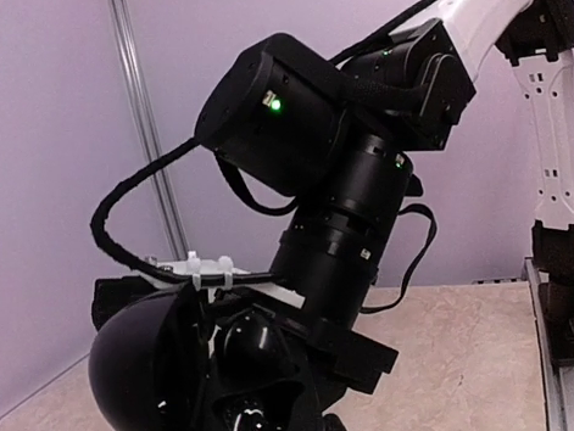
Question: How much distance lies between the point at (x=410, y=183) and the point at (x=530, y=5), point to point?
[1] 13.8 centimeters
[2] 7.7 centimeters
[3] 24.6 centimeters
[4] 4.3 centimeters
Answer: 3

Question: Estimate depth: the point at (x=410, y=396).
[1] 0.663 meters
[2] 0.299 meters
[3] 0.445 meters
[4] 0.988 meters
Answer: 3

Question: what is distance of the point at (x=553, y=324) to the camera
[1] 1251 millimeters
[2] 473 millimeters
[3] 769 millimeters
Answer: 2

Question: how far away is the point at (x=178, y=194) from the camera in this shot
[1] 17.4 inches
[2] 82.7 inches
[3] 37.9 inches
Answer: 3

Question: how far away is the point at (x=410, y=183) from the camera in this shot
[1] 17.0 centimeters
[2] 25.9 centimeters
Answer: 2

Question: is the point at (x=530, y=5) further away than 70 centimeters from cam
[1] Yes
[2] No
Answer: 2

